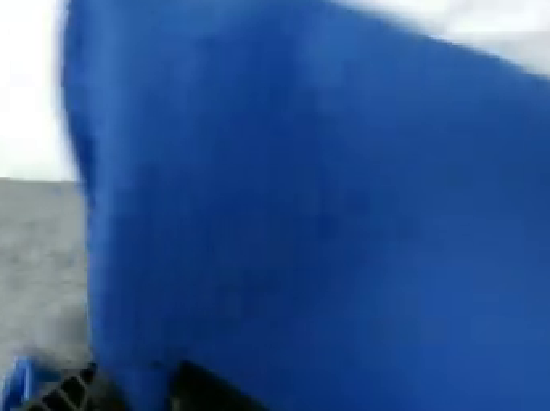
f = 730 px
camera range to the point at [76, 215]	0.16 metres
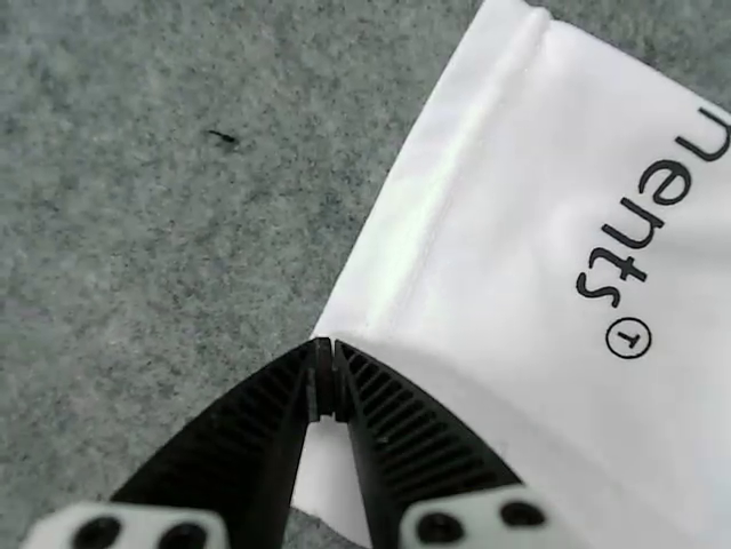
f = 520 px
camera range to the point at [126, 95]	0.14 metres
